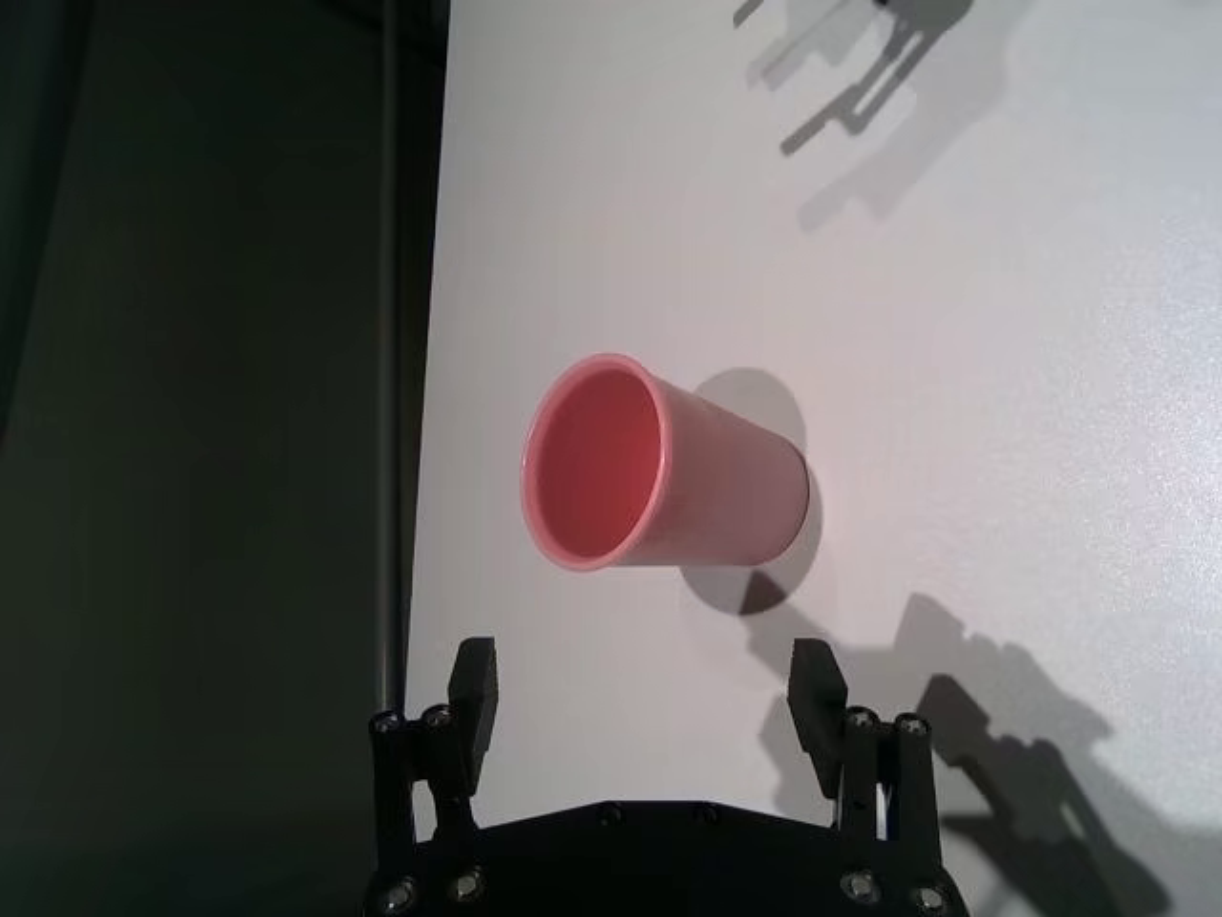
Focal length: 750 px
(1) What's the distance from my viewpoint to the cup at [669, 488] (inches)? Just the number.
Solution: 8.2
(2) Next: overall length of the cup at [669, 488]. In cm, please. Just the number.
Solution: 10.1
